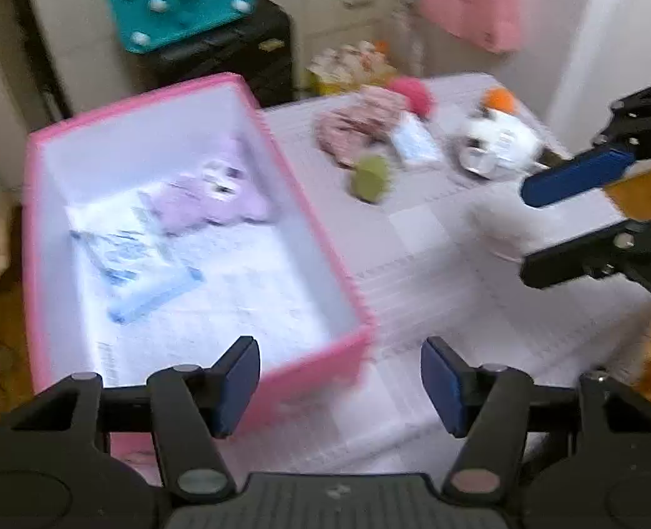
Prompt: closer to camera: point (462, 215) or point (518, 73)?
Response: point (462, 215)

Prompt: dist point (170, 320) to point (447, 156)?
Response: ~33.8 centimetres

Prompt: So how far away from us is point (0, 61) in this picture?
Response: 91.8 centimetres from the camera.

